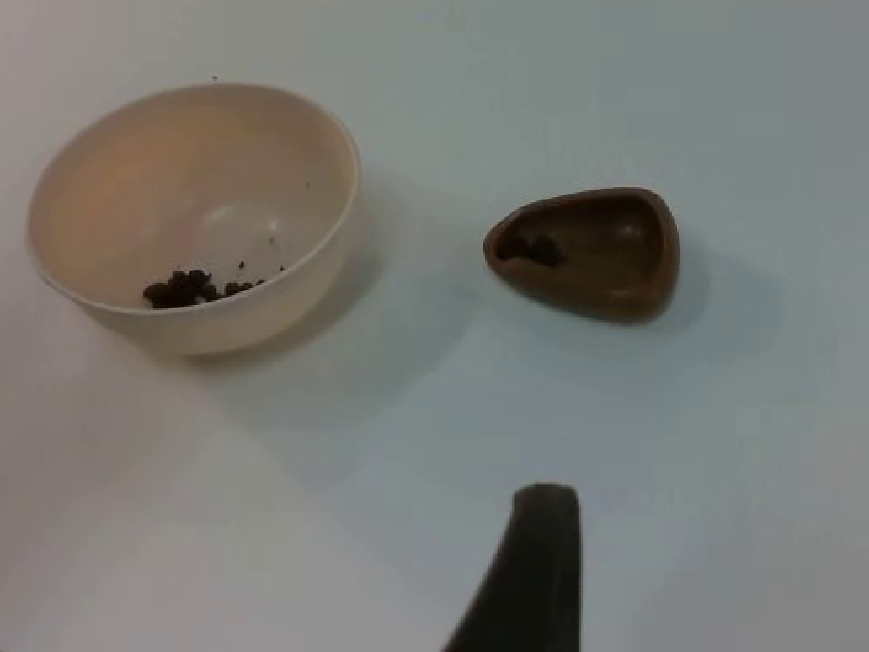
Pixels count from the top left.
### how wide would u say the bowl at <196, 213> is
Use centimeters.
about 14.3 centimeters

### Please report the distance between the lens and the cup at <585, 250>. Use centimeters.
about 50.7 centimeters

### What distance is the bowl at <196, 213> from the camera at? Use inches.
about 20.8 inches

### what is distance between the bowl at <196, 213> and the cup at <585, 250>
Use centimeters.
about 20.0 centimeters

